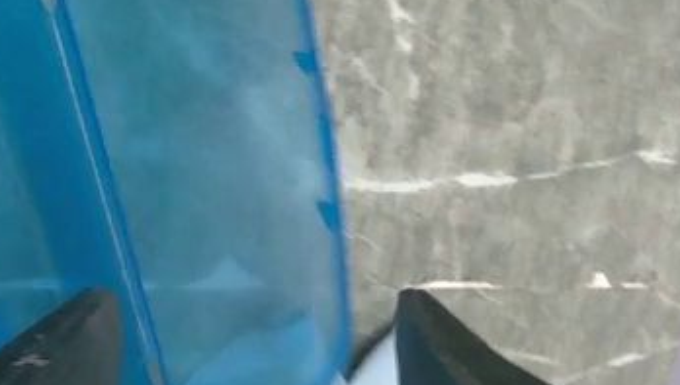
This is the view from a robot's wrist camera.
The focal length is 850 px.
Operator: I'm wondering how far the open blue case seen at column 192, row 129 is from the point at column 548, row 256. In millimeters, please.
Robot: 178 mm.
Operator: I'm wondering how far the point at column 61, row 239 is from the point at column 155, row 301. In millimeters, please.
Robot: 36 mm.
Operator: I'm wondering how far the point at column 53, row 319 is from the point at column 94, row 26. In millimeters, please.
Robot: 97 mm.
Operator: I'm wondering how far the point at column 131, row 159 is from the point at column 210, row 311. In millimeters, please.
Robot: 54 mm.
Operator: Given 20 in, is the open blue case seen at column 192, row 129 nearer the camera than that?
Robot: Yes.
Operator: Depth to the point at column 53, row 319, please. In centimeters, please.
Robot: 12.4 cm.
